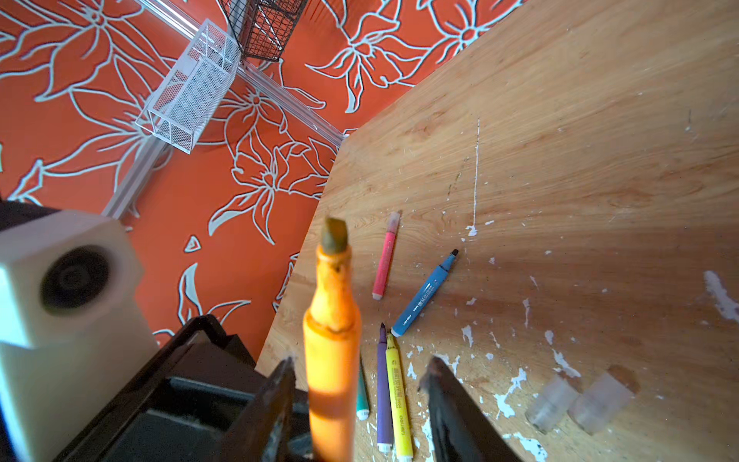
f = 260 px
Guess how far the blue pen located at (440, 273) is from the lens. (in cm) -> 29.9 cm
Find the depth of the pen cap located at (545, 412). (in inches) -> 7.0 in
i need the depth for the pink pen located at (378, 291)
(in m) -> 0.378 m
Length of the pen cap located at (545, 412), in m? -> 0.037 m
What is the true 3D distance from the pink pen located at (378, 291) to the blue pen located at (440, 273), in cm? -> 11.0 cm
